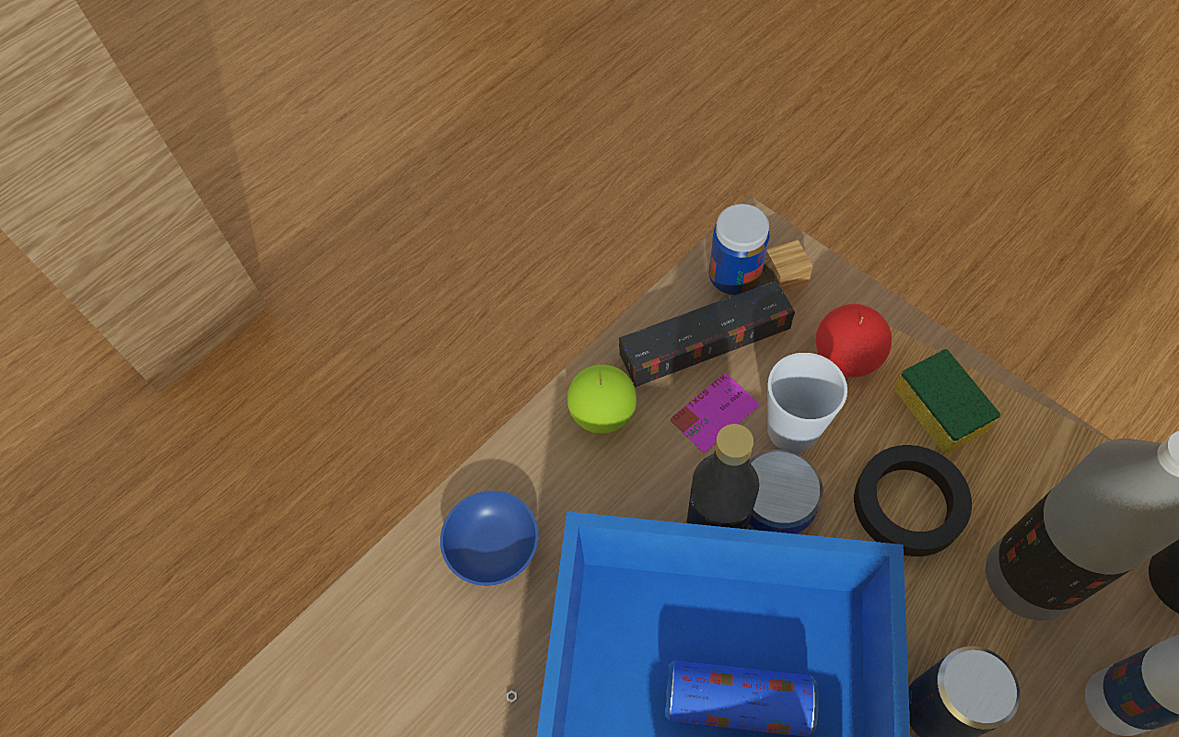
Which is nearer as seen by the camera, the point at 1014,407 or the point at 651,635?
the point at 651,635

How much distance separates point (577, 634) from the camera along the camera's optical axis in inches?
37.04

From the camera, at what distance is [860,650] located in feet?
3.025

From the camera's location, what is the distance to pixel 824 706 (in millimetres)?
899

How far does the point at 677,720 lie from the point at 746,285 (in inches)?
19.05

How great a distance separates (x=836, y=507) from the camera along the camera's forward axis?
0.994m

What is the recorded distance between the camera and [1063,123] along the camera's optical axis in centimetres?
220.8

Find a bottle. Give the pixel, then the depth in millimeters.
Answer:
(725, 482), 823 millimeters

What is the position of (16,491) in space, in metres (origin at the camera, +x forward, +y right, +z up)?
(1.881, -1.121, -0.240)

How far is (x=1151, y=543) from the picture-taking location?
2.384 ft

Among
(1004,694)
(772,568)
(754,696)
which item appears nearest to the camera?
(1004,694)

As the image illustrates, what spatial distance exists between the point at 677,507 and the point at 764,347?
0.711ft

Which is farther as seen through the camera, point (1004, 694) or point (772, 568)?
point (772, 568)

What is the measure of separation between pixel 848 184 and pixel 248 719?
1701mm

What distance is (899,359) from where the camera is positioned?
107.3 centimetres

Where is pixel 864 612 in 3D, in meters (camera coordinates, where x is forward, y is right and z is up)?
(0.929, 0.266, -0.235)

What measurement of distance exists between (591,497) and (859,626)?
29.5 centimetres

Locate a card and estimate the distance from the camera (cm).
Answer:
[714, 412], 105.2 cm

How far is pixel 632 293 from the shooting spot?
2.038 metres
